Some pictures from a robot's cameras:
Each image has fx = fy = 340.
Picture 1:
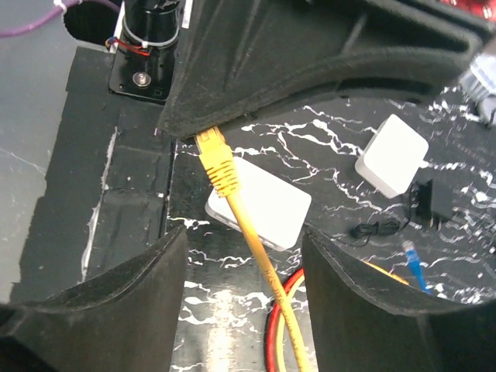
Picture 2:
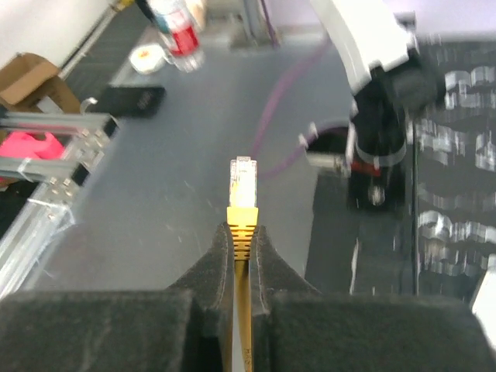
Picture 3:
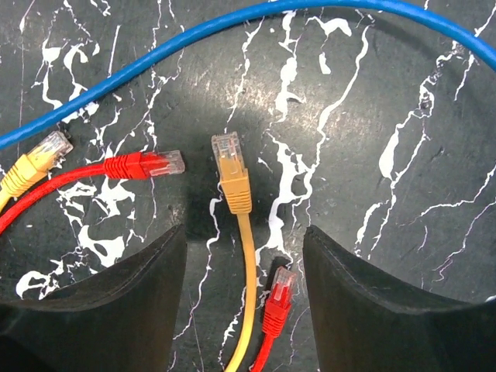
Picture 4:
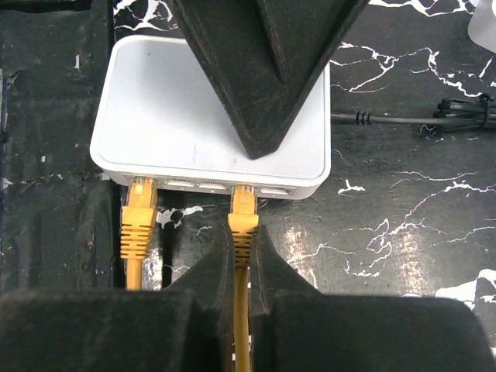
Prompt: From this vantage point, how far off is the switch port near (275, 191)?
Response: 0.150 meters

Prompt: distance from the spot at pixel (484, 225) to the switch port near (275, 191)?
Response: 0.137 meters

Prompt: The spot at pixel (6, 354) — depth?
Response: 0.030 meters

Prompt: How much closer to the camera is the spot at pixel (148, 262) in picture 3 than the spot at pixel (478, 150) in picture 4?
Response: 0.108 meters

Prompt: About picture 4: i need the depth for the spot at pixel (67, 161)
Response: 0.193 meters

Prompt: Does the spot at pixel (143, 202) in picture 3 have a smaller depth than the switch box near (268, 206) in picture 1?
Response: yes

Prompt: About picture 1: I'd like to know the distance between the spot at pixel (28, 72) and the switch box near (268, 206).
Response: 0.299 meters

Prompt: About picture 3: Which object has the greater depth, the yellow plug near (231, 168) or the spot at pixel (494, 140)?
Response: the spot at pixel (494, 140)

